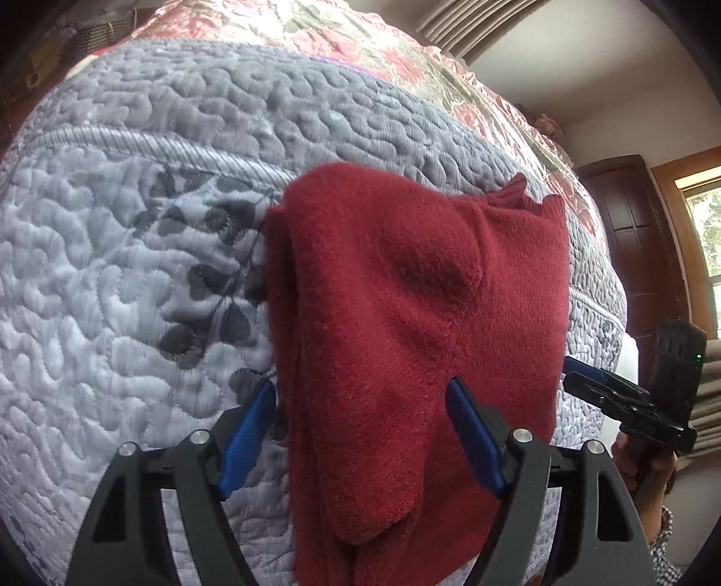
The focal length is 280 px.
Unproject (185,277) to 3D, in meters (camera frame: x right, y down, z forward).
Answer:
(-0.086, -0.015, 0.117)

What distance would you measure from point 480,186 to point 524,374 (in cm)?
16.6

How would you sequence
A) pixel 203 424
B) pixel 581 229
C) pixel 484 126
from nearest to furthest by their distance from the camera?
pixel 203 424 → pixel 581 229 → pixel 484 126

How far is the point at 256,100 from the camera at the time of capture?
0.445 ft

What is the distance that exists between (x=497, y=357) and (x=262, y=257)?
145mm

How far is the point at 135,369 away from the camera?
9.6cm

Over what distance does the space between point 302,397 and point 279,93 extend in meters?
0.195

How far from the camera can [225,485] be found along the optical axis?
59 mm

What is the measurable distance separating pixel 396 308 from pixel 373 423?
0.052 metres

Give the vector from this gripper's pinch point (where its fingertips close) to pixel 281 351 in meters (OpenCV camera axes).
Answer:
(-0.041, -0.012, 0.008)

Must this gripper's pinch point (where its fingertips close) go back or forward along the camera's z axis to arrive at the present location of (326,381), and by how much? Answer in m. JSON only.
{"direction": "back", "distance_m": 0.022}

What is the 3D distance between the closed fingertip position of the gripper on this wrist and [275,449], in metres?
0.063

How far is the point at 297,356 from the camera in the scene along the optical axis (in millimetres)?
134

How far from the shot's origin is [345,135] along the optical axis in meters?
0.169

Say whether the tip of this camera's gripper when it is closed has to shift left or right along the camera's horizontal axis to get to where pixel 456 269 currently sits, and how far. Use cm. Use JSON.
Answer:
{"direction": "right", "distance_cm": 4.9}

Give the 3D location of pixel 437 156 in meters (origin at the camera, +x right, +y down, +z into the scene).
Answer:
(0.064, -0.124, 0.197)

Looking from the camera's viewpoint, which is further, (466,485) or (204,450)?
(466,485)

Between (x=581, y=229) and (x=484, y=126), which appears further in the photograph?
(x=484, y=126)

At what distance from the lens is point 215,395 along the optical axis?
11.9cm

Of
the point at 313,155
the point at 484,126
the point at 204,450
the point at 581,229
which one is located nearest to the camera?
the point at 204,450

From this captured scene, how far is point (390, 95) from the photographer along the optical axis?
195mm

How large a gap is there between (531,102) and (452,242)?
6.367 feet

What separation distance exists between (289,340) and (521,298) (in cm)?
14.1

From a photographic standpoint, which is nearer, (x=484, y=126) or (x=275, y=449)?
(x=275, y=449)

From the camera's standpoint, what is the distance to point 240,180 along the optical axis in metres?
0.137

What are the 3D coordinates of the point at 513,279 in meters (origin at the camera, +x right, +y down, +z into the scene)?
(0.097, -0.017, 0.156)

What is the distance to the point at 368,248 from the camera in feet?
0.407
